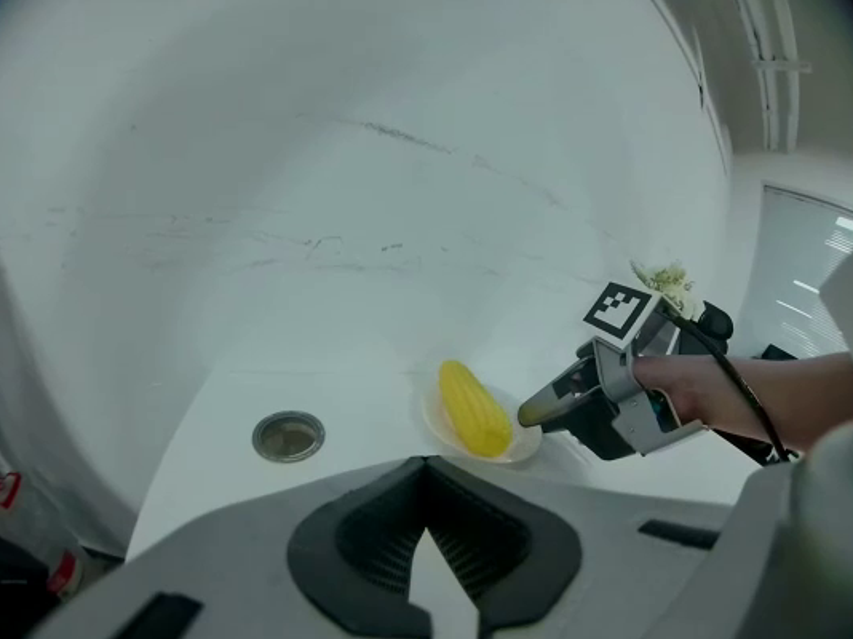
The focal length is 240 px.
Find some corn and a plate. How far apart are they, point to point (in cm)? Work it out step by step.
Corn: pixel (483, 425), depth ~ 24.3 cm
Plate: pixel (440, 422), depth ~ 28.1 cm
Gap in the image plane ~ 4.3 cm
Depth gap = 28.1 - 24.3 = 3.8 cm
Distance = sqrt(gap in the image plane**2 + depth gap**2) = sqrt(4.3**2 + 3.8**2) = 5.7 cm
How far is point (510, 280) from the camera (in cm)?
37.5
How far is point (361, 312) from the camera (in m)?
0.31
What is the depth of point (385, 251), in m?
0.29
